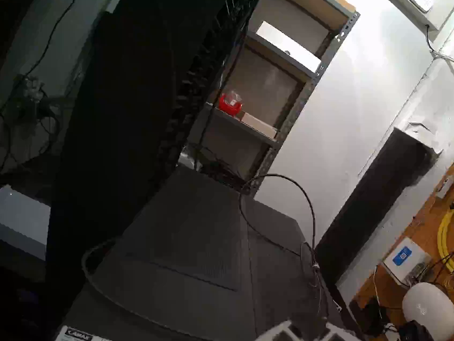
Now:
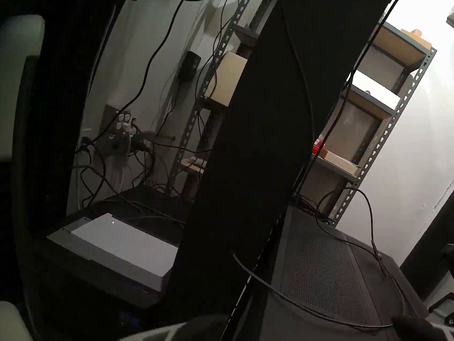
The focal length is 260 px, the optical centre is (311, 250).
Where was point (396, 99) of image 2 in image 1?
[317, 62]
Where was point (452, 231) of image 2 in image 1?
[372, 199]
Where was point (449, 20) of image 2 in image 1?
out of view
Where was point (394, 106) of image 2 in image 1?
[314, 69]
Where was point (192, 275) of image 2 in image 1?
[67, 240]
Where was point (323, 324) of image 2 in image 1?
[171, 280]
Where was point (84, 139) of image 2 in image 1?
out of view
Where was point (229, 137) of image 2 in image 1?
[91, 89]
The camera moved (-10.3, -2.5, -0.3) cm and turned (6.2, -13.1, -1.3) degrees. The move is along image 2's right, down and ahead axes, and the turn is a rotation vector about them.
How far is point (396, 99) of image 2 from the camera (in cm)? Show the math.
In image 1: (317, 62)
Lens distortion: too large to triangulate
Depth by eye ≈ 124.5 cm
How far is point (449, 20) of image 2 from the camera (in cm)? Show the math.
In image 1: out of view, so can't triangulate
Depth by eye ≈ 128.3 cm
